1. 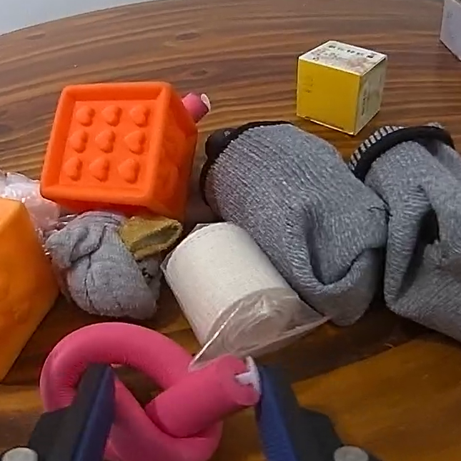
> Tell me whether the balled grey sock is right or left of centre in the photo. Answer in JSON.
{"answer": "left"}
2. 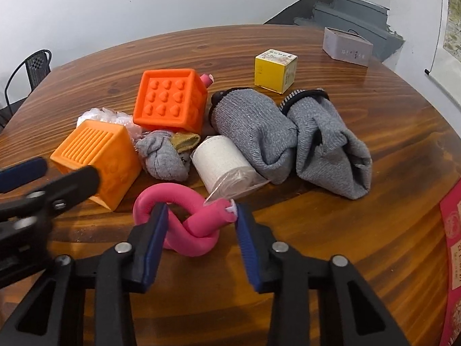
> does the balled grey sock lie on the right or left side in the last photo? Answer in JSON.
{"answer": "left"}
